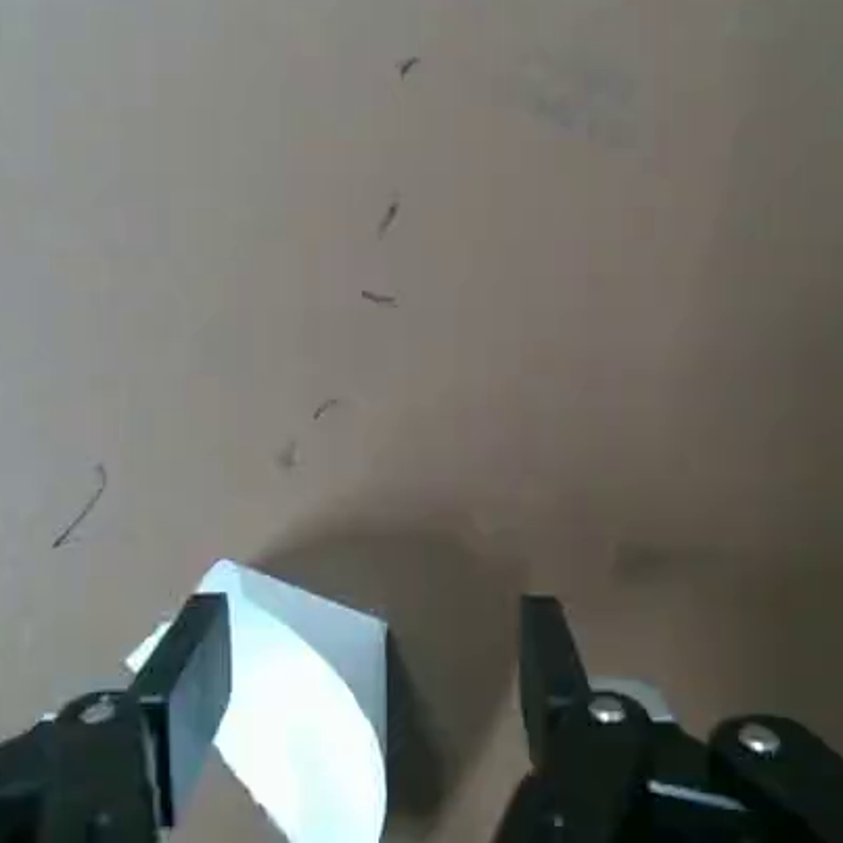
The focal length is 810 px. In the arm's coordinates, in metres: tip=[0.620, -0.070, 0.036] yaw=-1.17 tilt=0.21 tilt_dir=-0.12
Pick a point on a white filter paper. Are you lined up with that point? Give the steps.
White filter paper: at (302, 697)
Where the gripper would land: (372, 590)
Error right in the image ~ -0.015 m
Error up in the image ~ -0.014 m
Image right, in the arm's axes = (cos(yaw), sin(yaw)) = (cos(-1.17), sin(-1.17)) = (0.390, -0.921)
Image up, in the arm's axes = (-sin(yaw), cos(yaw)) = (0.921, 0.390)
Move = error right * image right + error up * image up = -0.015 * (0.390, -0.921) + (-0.014) * (0.921, 0.390) = (-0.019, 0.008) m
New position = tip + move = (0.620, -0.070) + (-0.019, 0.008) = (0.601, -0.062) m
Distance to move = sqrt((-0.019)**2 + 0.008**2) = 0.021 m
Lined up (within 0.02 m)? 0.021 >= 0.02, so no
